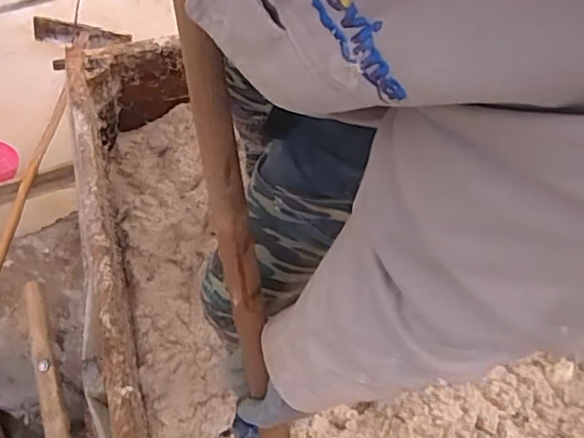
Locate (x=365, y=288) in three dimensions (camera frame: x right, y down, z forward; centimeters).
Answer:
(4.6, 4.6, 43.4)

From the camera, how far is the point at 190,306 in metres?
1.210

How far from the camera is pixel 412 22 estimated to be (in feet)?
0.658

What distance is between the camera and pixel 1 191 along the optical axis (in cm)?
149.5

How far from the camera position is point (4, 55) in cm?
181.7

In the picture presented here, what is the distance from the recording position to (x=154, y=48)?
1.152 meters

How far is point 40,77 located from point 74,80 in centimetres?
90.4

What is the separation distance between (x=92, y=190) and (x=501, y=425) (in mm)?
834

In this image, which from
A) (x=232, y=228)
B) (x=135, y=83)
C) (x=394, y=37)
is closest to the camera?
(x=394, y=37)

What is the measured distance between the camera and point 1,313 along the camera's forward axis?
1380 millimetres

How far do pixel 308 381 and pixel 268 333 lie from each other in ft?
0.237

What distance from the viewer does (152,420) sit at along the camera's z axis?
1.039m

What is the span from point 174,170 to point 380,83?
1.121 meters

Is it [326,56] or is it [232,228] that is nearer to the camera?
[326,56]

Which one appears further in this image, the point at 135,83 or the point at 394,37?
the point at 135,83

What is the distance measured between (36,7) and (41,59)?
0.781 ft

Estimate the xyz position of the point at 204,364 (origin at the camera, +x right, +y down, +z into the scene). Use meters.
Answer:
(-0.171, 0.266, 1.094)

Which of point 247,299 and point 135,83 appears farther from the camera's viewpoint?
point 135,83

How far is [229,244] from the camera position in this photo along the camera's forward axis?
577mm

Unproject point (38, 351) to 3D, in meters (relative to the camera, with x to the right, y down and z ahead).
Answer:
(-0.333, 0.175, 0.724)

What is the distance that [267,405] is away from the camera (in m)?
0.638

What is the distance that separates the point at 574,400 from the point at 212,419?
653 mm

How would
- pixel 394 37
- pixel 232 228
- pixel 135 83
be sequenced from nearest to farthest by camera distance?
pixel 394 37 < pixel 232 228 < pixel 135 83
